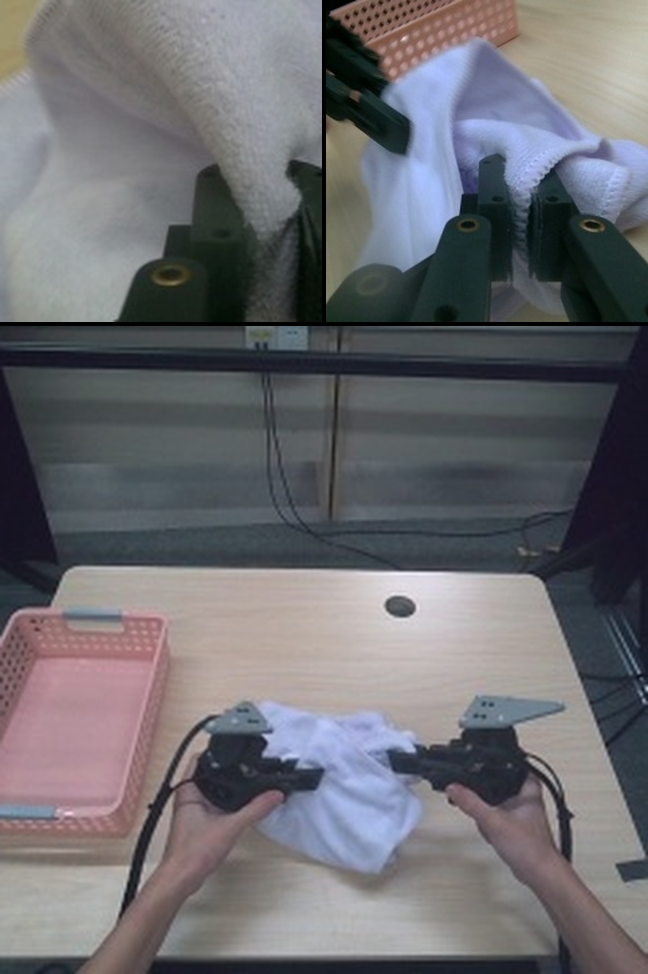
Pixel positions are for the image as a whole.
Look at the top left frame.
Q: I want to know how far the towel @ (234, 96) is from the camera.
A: About 86 mm from the camera.
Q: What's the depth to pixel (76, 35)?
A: I'd estimate 105 mm.
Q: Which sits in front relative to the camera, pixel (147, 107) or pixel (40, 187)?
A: Pixel (147, 107) is in front.
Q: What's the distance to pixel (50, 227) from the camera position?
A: About 169 mm.
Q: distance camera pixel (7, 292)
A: I'd estimate 164 mm.
